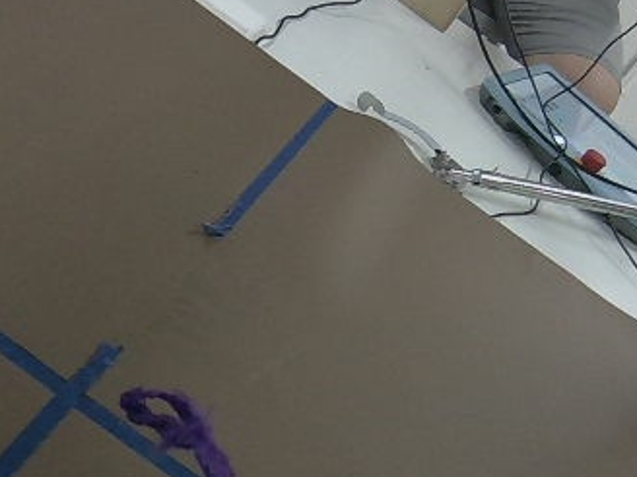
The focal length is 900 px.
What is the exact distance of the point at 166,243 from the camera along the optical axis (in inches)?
20.10

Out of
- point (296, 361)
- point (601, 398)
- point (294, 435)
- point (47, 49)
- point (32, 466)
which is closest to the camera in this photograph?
point (32, 466)

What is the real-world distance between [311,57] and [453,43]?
34.3 centimetres

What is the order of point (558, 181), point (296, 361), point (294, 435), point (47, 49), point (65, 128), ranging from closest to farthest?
point (294, 435) → point (296, 361) → point (65, 128) → point (47, 49) → point (558, 181)

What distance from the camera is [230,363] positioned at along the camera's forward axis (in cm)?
47.0

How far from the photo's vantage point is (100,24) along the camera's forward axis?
0.633 metres

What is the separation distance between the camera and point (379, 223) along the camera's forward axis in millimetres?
644

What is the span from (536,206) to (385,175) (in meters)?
0.405

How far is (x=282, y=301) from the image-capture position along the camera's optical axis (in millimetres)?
528

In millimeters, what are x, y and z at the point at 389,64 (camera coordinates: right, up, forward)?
(86, 213, 1117)

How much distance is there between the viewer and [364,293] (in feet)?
1.890

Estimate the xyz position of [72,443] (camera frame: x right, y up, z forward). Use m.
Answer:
(-0.107, -0.089, 0.387)

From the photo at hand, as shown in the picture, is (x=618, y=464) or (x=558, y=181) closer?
(x=618, y=464)

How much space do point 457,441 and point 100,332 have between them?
0.716 ft

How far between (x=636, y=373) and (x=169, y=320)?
0.386 m

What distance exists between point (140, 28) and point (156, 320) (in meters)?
0.281

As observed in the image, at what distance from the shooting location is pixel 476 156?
41.88 inches

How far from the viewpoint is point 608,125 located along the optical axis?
4.200 ft

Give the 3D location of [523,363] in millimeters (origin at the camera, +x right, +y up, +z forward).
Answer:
(138, -85, 616)

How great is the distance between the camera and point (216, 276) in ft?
1.682

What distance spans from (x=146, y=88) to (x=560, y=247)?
1.857ft

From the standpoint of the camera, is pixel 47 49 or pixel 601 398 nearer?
pixel 47 49

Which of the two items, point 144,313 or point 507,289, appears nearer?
point 144,313
